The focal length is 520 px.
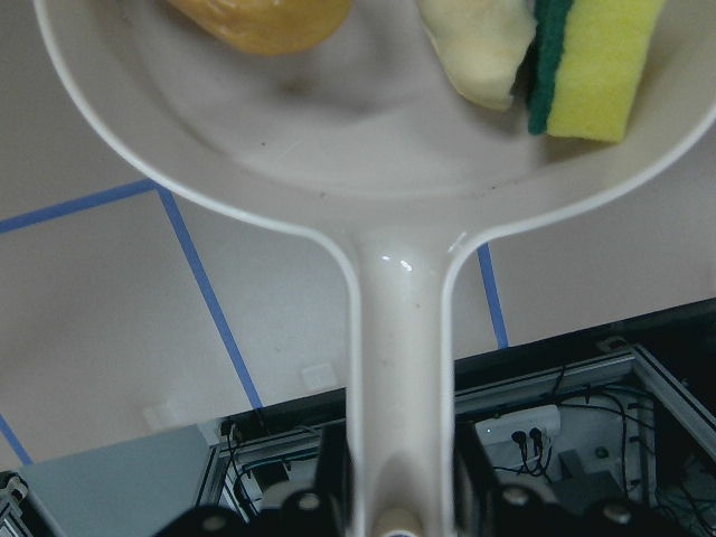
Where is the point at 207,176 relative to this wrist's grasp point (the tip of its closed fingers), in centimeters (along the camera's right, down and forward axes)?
(-6.3, -8.9, 1.4)

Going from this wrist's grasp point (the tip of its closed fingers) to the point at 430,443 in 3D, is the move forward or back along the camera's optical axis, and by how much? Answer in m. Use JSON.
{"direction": "back", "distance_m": 0.021}

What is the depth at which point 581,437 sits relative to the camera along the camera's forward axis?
1381mm

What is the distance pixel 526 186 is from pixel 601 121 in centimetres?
3.3

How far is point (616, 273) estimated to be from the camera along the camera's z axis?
0.449 meters

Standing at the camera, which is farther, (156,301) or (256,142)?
(156,301)

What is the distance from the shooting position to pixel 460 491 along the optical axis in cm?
13.9

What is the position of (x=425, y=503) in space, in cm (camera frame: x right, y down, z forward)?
(1.8, 6.2, 13.7)

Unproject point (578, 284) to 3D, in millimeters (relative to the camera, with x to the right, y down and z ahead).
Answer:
(191, 13, 452)

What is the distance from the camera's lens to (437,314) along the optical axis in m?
0.146

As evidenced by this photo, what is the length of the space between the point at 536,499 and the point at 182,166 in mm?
139

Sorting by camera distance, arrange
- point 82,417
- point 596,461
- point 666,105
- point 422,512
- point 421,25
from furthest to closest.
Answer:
1. point 596,461
2. point 82,417
3. point 421,25
4. point 666,105
5. point 422,512

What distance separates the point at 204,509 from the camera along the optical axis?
0.346 ft

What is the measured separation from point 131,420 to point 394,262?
16.91 inches

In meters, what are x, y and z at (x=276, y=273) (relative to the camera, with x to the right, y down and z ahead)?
(-0.069, 0.003, 0.438)

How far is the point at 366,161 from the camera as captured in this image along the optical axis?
0.675 feet

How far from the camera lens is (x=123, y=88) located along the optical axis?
0.174 meters

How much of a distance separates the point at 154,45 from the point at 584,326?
413 mm

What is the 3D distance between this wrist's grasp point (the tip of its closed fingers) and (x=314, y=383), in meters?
0.327

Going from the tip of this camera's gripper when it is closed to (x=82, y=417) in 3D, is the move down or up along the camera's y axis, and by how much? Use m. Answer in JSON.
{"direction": "down", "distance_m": 0.081}

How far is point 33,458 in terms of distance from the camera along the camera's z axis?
0.500 metres

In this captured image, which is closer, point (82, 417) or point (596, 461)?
point (82, 417)

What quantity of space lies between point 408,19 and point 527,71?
49mm

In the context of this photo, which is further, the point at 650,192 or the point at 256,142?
the point at 650,192

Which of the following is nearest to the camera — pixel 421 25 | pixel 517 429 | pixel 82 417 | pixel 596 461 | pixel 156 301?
pixel 421 25

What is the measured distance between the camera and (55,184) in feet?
1.316
